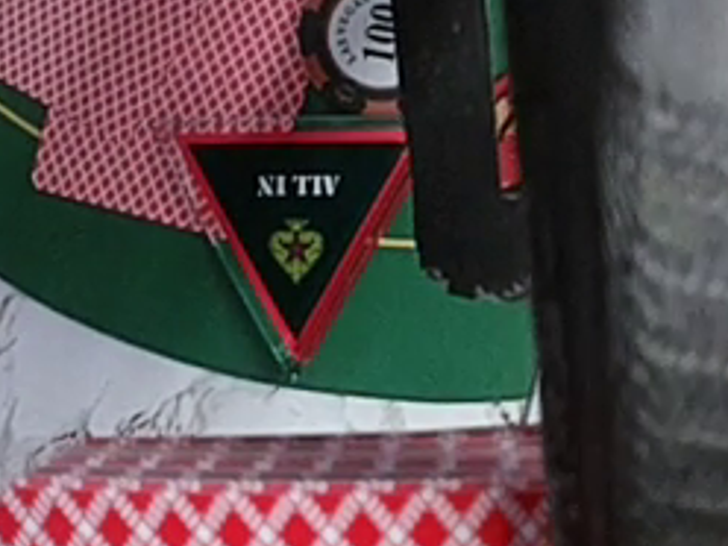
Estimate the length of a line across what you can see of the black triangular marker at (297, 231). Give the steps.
Real size ≈ 5.3 cm
Edge pixels: (294, 135), (302, 364)
Size in pixels = √((302 − 294)² + (364 − 135)²) = 229 px
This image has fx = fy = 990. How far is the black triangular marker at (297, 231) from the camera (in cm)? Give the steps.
Distance = focal length × real size ÷ size in pixels = 990 × 5.3 ÷ 229 = 22.9 cm
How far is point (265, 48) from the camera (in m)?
0.232
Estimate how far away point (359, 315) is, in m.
0.229
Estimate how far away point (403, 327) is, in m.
0.230
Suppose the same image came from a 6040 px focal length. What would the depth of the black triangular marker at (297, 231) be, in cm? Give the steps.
Distance = focal length × real size ÷ size in pixels = 6040 × 5.3 ÷ 229 = 139.8 cm
